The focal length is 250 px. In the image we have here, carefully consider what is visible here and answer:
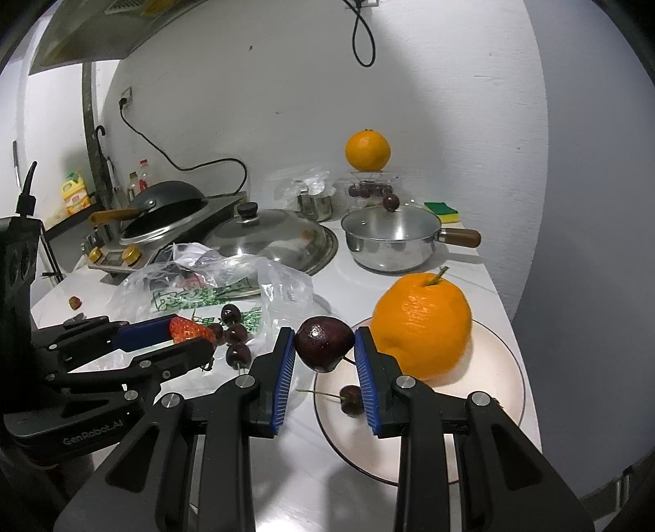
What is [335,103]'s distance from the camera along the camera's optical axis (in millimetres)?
550

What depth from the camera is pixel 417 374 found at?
6.95 inches

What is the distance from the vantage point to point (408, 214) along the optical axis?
0.41 meters

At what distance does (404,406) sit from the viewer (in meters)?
0.07

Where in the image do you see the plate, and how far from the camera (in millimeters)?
(498, 356), 190 millimeters

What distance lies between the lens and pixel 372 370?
0.284 feet

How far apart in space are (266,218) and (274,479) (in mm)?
426

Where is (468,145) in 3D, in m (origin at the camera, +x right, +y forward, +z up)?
(0.368, 0.507, 0.310)

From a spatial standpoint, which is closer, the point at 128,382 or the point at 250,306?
the point at 128,382

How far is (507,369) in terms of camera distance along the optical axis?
0.565 ft

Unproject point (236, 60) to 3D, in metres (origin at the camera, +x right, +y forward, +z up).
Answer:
(-0.259, 0.530, 0.621)

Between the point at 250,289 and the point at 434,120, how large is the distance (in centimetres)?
56.9

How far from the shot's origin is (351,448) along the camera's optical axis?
154 mm

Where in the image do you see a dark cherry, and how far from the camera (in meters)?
(324, 342), 0.112 meters

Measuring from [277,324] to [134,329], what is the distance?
13.3 cm

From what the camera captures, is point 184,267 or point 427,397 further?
point 184,267

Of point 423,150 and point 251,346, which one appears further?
point 423,150

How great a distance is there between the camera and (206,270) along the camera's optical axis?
0.35m

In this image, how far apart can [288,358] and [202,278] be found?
0.31 metres
